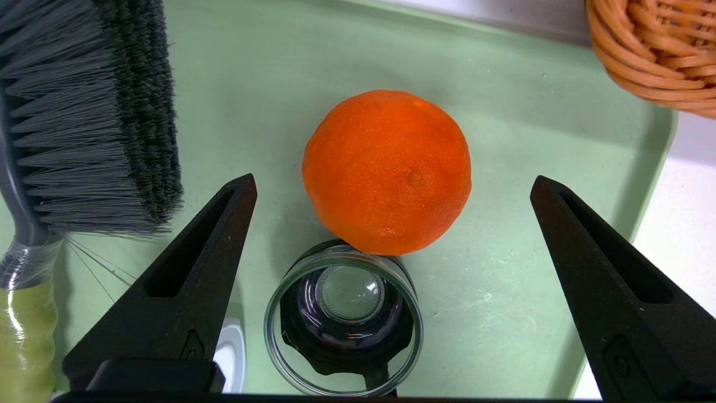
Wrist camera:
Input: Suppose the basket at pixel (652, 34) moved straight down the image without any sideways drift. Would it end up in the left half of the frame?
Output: No
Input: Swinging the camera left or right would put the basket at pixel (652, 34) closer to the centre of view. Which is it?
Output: Right
